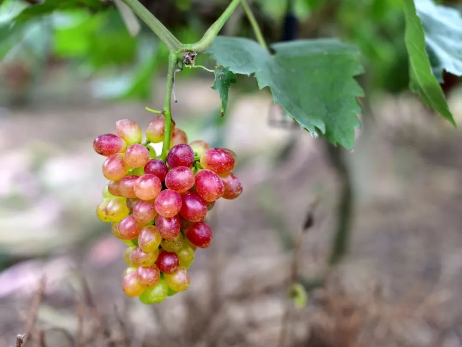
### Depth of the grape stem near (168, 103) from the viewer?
That's 380 mm.

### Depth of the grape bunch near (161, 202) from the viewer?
That's 383 mm.

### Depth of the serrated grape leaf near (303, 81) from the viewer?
That's 489 mm.

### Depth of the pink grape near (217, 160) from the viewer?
That's 400 mm.

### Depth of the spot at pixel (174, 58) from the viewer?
That's 384 mm.

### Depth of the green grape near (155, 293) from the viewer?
That's 417 mm.

